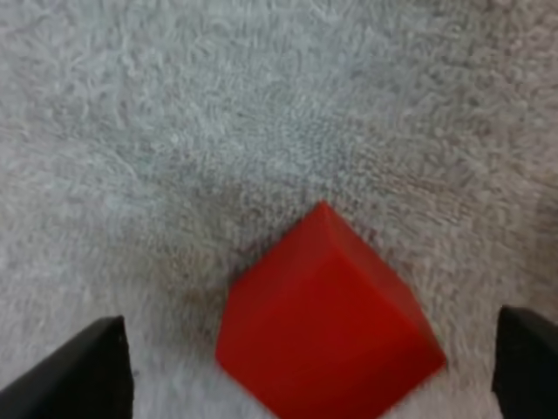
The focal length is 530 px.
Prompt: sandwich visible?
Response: No

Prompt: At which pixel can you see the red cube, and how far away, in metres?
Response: (x=326, y=323), 0.121 meters

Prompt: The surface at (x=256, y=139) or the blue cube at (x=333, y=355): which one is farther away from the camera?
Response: Not in view

